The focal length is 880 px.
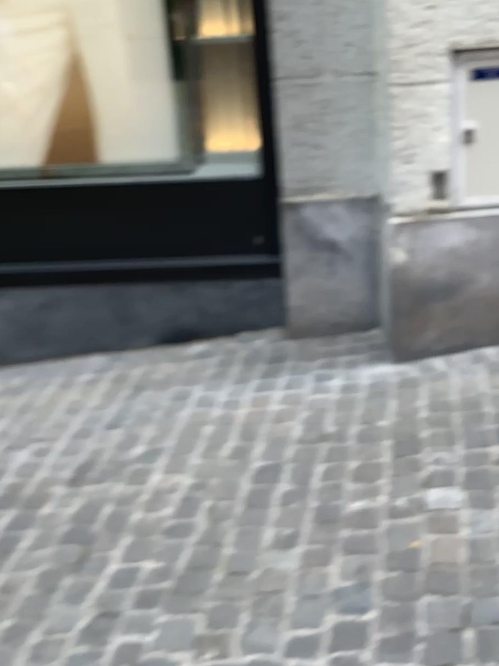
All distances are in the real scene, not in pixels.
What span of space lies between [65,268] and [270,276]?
0.85 metres

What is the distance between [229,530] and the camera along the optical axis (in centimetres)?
247

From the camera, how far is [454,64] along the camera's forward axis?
9.15 feet

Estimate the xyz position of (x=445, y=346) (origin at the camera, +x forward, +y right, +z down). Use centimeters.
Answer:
(318, 71, 5)

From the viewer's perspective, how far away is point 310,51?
10.0ft

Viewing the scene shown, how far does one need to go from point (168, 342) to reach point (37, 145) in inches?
38.0

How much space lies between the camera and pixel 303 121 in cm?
317

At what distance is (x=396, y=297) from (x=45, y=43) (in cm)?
169

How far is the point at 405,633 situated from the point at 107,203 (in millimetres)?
2172

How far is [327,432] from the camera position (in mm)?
2831

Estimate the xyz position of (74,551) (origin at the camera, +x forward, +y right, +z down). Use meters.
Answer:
(2.52, -0.48, 0.60)

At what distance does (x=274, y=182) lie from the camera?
3.39 m

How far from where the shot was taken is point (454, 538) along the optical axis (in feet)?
7.33

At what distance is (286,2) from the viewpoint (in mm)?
2984

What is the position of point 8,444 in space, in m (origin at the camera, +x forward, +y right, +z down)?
(3.16, -0.84, 0.38)

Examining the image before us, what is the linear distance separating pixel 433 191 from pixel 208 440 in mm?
1125

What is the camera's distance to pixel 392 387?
3011mm

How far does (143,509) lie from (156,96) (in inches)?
65.5
